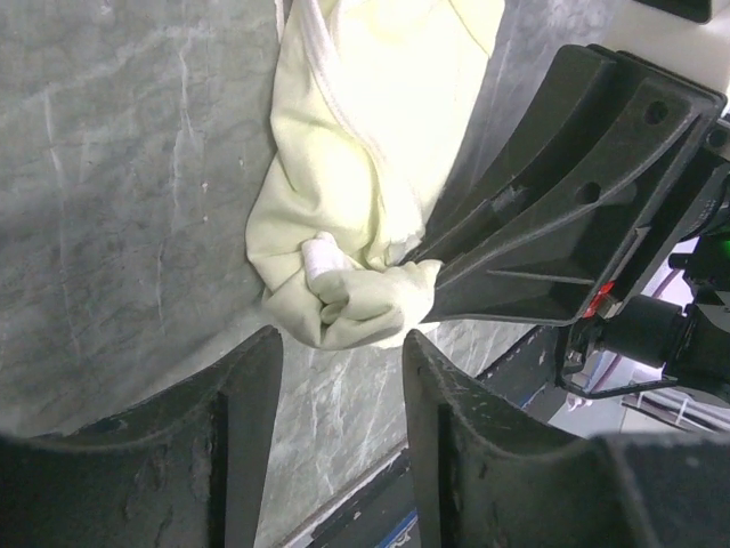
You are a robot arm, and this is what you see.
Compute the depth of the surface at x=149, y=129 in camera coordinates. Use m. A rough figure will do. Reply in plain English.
Around 0.12m.

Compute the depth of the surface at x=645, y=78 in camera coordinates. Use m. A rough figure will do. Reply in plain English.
Around 0.17m.

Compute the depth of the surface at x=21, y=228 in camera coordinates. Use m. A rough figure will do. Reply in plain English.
Around 0.11m.

